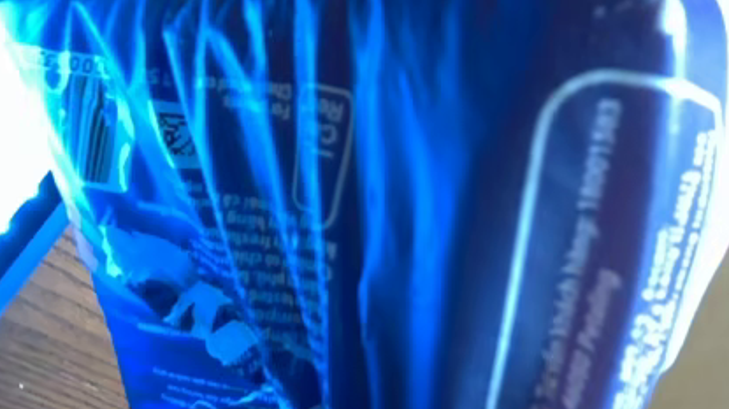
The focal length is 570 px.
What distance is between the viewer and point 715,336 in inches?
15.94

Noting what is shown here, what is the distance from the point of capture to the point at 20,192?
0.427 feet

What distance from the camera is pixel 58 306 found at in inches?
9.13

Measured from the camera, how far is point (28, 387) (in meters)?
0.216

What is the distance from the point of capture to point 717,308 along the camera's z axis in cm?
37.1

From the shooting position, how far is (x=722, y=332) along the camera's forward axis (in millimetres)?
399

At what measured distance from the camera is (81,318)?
24.0 cm

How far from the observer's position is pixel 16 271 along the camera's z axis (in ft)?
0.432

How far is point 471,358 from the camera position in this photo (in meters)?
0.058
